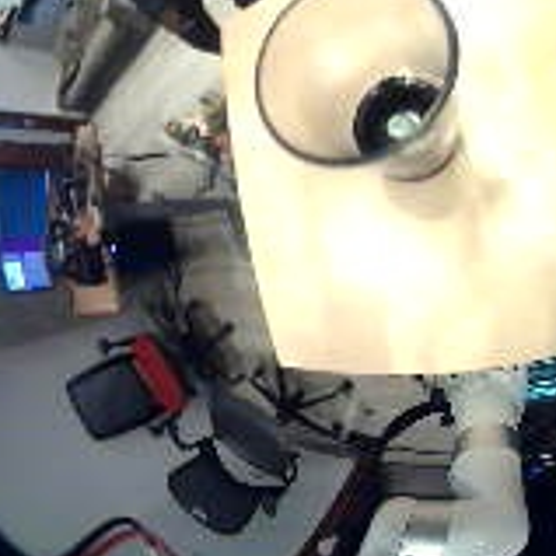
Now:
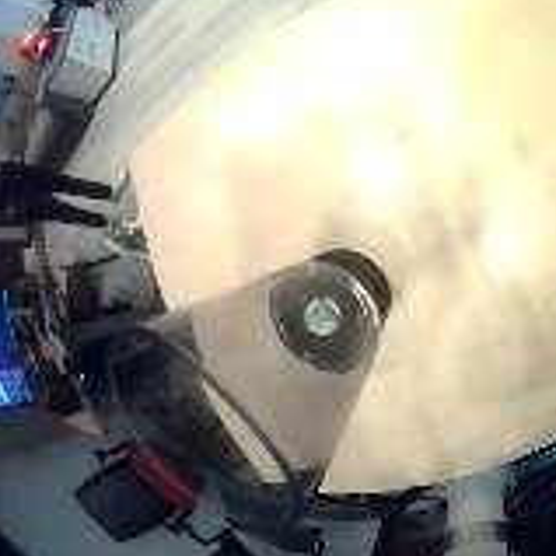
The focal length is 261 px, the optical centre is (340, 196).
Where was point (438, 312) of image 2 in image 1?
[491, 165]
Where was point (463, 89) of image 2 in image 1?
[528, 2]
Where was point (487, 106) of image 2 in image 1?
[546, 17]
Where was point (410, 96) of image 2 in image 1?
out of view
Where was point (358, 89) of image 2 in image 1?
out of view
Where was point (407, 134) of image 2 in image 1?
[482, 23]
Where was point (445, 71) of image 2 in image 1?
out of view
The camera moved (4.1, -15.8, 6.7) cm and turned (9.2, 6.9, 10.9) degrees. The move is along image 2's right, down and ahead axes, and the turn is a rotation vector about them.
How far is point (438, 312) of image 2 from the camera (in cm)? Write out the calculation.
In image 1: (491, 165)
Lens distortion: too large to triangulate
Depth by eye ≈ 27.7 cm
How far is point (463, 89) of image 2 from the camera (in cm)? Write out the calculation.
In image 1: (528, 2)
Lens distortion: too large to triangulate
Depth by eye ≈ 28.5 cm
